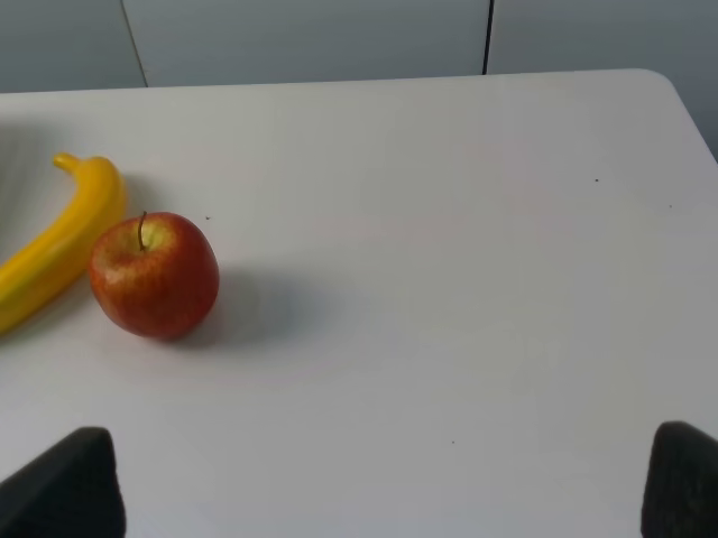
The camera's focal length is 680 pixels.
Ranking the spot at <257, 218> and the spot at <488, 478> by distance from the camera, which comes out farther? The spot at <257, 218>.
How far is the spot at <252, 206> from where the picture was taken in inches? 21.6 inches.
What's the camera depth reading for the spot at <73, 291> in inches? 19.5 inches.
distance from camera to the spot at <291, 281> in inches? 19.6 inches.
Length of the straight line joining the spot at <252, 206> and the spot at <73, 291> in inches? 5.8 inches.
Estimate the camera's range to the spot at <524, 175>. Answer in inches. 22.3 inches.
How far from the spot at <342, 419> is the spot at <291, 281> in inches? 4.6 inches.
